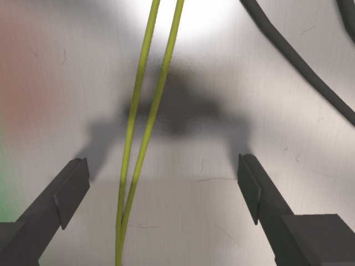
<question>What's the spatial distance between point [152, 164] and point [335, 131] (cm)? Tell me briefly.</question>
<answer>Approximately 9.3 cm.</answer>
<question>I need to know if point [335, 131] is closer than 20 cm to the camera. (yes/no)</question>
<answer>Yes.</answer>
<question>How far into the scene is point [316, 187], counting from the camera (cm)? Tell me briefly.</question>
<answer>Maybe 13.2 cm.</answer>
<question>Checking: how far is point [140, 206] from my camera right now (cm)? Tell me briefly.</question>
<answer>13.8 cm.</answer>
